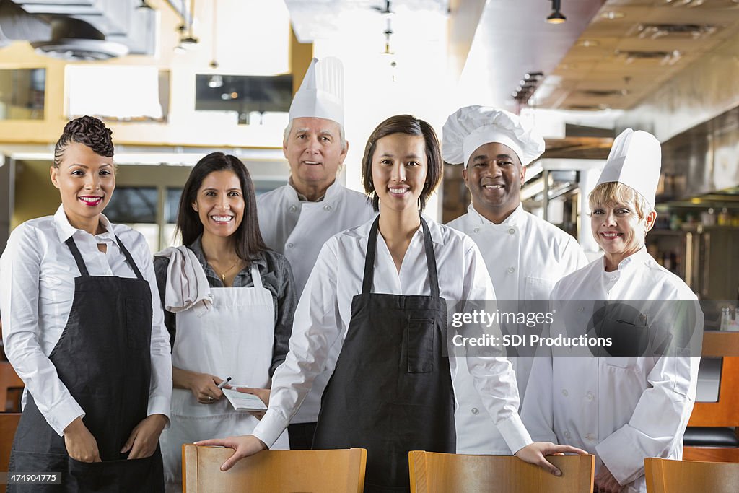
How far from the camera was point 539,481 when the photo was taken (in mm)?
1427

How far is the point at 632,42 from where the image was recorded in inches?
137

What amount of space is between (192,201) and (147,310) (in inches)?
14.6

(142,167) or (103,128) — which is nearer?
(103,128)

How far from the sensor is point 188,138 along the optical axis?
335 cm

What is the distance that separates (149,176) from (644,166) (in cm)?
226

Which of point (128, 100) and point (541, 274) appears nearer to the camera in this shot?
point (541, 274)

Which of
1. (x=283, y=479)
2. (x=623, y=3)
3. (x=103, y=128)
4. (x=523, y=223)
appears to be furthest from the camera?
(x=623, y=3)

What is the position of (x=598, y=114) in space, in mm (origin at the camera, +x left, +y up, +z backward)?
(-947, 546, -2990)

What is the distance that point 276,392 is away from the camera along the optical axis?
1.65 metres

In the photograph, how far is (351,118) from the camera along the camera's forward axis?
8.70ft

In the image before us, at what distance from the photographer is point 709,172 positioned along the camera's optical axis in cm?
473

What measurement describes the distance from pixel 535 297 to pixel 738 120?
2.87 m

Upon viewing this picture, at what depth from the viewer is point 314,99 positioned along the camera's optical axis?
238 centimetres

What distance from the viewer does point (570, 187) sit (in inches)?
104

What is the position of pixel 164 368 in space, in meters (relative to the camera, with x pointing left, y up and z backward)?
(0.55, -0.33, -1.94)

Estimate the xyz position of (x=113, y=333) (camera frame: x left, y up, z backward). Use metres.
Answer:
(0.65, -0.22, -1.84)

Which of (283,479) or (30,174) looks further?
(30,174)

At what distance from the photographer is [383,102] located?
2760 mm

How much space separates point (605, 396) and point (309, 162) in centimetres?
112

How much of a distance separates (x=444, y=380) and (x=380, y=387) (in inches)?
6.1

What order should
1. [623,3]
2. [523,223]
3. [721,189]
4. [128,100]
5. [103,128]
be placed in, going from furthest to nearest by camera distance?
1. [721,189]
2. [128,100]
3. [623,3]
4. [523,223]
5. [103,128]

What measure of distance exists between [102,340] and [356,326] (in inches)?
25.9
